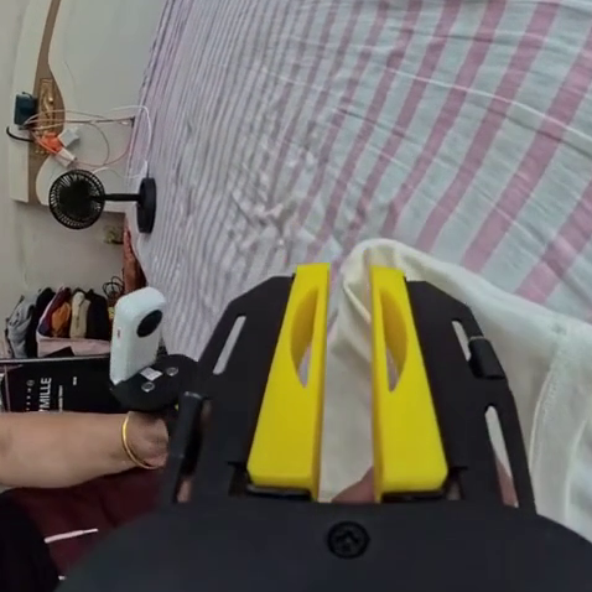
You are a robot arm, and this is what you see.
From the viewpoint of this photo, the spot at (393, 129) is 10.2 in away.
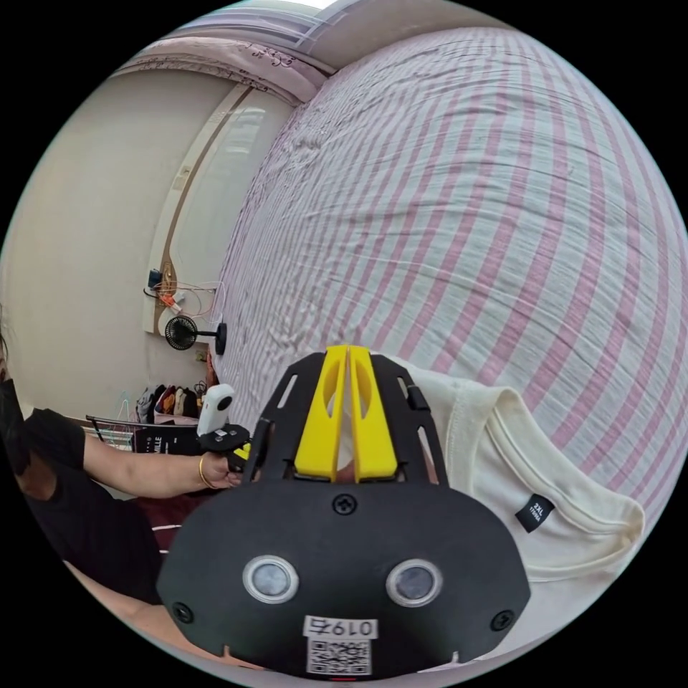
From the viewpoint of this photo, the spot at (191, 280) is 48.1 in away.
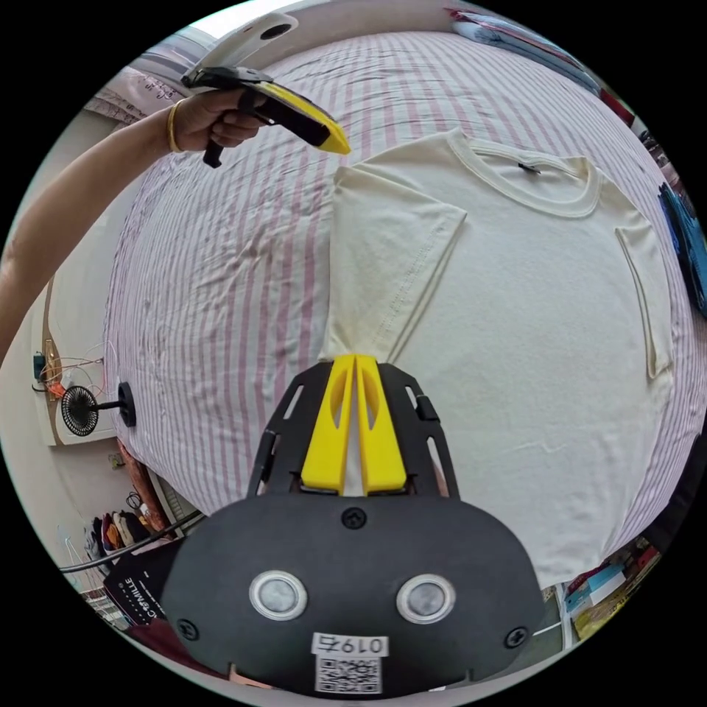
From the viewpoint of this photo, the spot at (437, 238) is 7.8 in away.
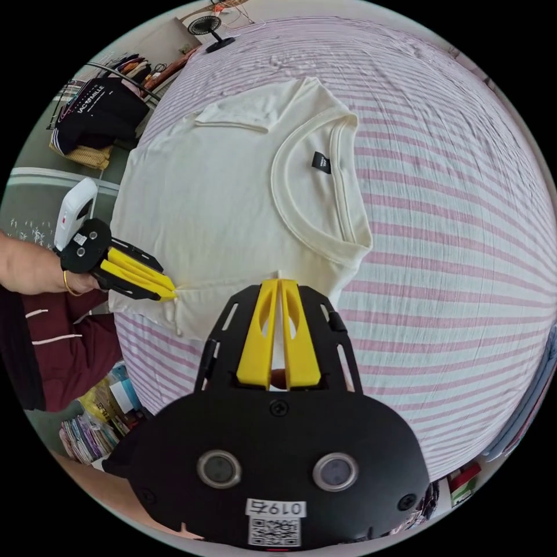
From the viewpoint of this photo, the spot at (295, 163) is 8.6 in away.
